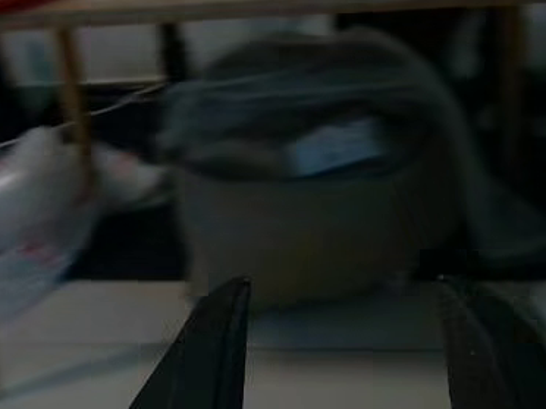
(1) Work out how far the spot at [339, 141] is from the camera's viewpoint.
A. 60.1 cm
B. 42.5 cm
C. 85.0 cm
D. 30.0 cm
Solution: C
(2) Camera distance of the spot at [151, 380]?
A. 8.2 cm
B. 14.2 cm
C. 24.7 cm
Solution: A
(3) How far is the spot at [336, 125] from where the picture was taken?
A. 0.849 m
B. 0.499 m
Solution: A
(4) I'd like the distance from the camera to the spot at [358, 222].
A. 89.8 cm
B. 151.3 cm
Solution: A
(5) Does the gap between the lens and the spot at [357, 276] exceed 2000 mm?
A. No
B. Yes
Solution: A
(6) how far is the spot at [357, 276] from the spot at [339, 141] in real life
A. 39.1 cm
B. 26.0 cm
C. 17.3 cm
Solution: B
